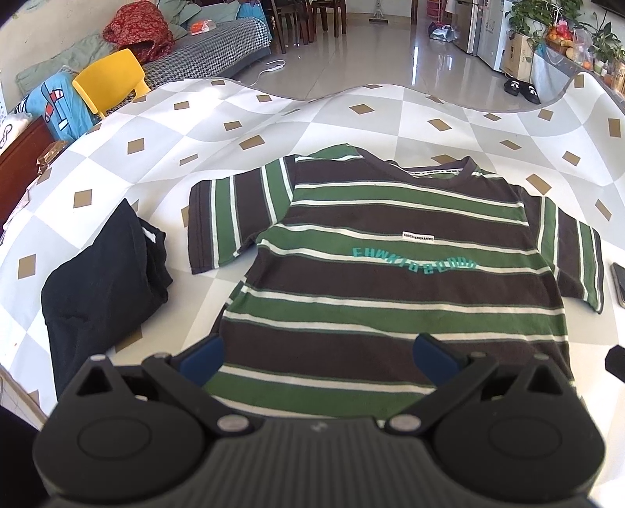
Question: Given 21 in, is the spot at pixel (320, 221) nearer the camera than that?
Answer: yes

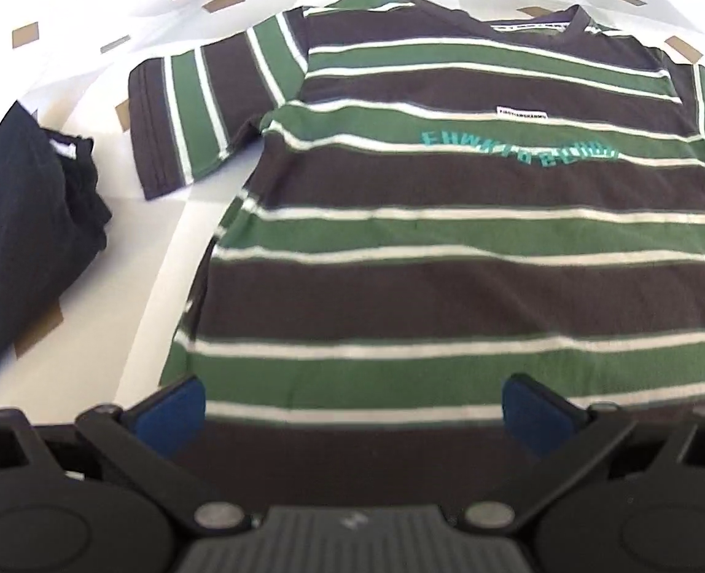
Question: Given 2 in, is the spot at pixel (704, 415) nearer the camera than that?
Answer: no

